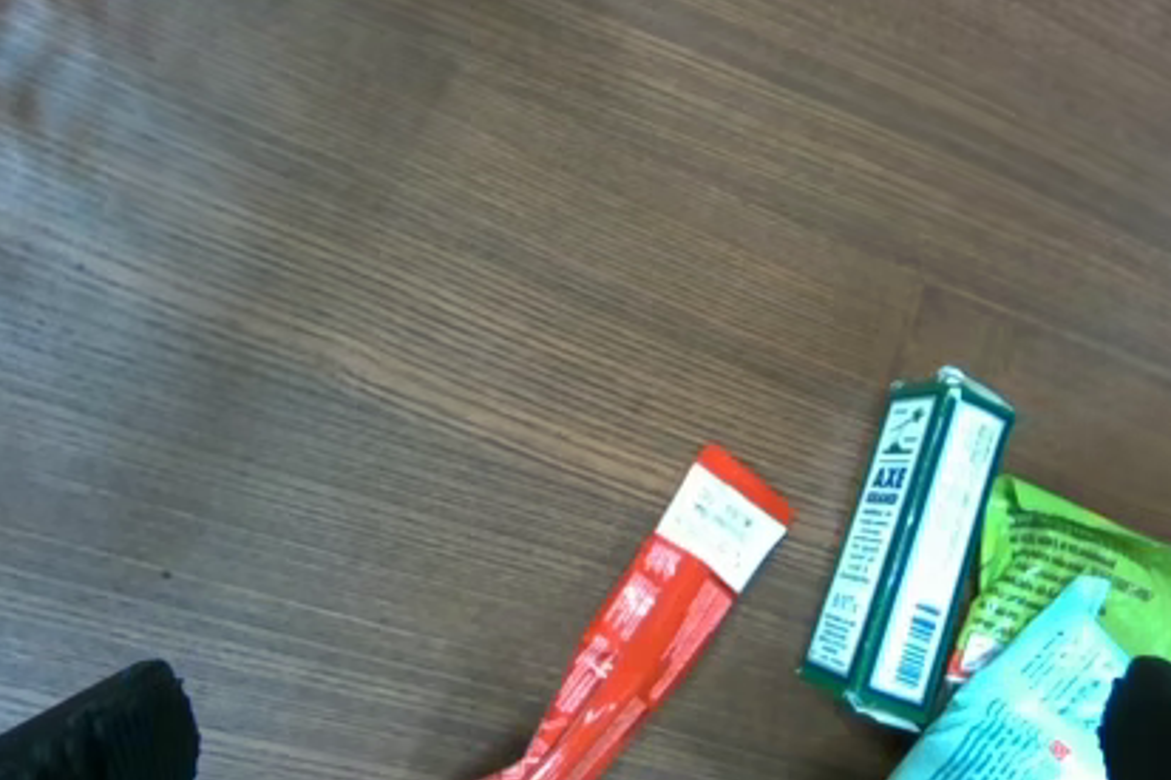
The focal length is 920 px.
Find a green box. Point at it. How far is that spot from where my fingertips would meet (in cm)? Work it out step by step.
Where the fingertips would meet: at (645, 711), depth ≈ 9.5 cm
Green box: at (888, 625), depth ≈ 24.9 cm
Ahead = object depth − fingertip depth = 24.9 − 9.5 = 15.4 cm
Right of the fingertips ≈ 6.4 cm
Down from the fingertips ≈ 3.1 cm
Distance = √(ahead² + right² + down²) = √(15.4² + 6.4² + 3.1²) = 17.0 cm
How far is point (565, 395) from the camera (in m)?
0.27
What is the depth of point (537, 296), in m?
0.27
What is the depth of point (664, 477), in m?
0.27
